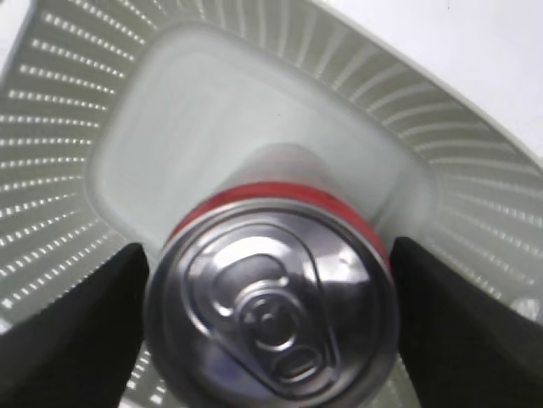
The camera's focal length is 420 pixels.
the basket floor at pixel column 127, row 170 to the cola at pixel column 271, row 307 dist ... 168 mm
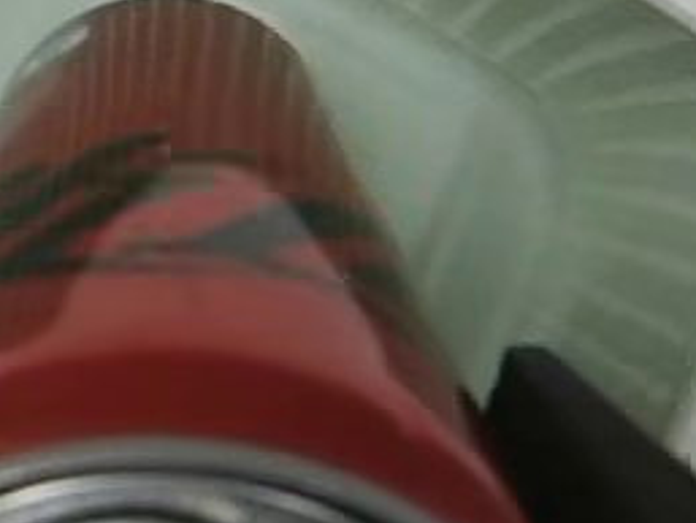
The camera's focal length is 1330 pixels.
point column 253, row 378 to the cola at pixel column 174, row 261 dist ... 17 mm
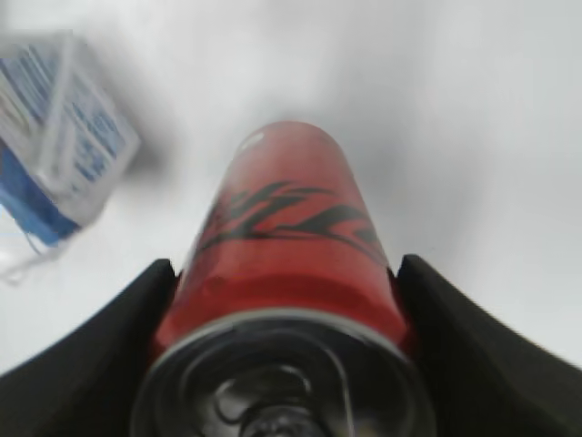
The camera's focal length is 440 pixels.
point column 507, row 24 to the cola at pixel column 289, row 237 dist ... 215 mm
